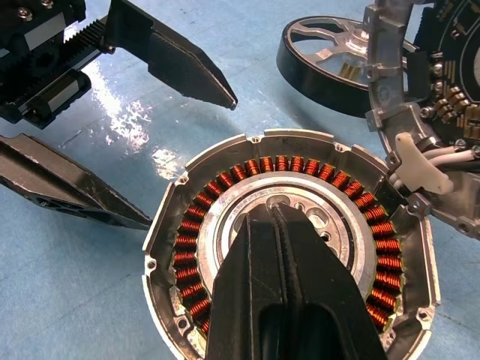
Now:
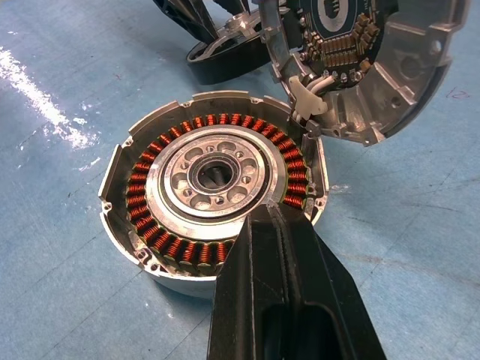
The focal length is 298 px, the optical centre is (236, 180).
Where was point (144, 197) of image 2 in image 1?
[194, 255]
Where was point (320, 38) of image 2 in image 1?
[465, 98]
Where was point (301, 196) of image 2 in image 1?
[395, 294]
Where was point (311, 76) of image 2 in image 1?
[433, 141]
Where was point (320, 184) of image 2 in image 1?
[423, 285]
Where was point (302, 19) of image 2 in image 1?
[438, 65]
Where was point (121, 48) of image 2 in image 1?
hidden
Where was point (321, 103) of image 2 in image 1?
[445, 182]
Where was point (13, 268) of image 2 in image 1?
[38, 295]
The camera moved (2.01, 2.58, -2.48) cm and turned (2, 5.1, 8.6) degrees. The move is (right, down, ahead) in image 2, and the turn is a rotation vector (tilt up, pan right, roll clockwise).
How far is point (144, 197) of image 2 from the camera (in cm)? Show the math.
Match in image 1: (194, 255)
Lens distortion: small
With the camera's turn undone = (194, 255) rotated by (-2, -5.1, -8.6) degrees = (179, 275)
Shift in y = 275 - 197 = 78 px
Pixels from centre = 275 - 180 = 95 px
Depth = (focal length * move down - pixels from centre * move ahead) / shift = (298 * 2.58 - 95 * (-2.48)) / 78 = (768.84 - (-235.6)) / 78 = 1004.44 / 78 = 12.9 cm
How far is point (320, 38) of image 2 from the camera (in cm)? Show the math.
Match in image 1: (465, 98)
Lens distortion: small
With the camera's turn undone = (465, 98) rotated by (-2, -5.1, -8.6) degrees = (411, 84)
Shift in x = 411 - 320 = 91 px
Pixels from centre = 411 - 236 = 175 px
Depth = (focal length * move right - pixels from centre * move ahead) / shift = (298 * 2.01 - 175 * (-2.48)) / 91 = (598.98 - (-434)) / 91 = 1032.98 / 91 = 11.4 cm
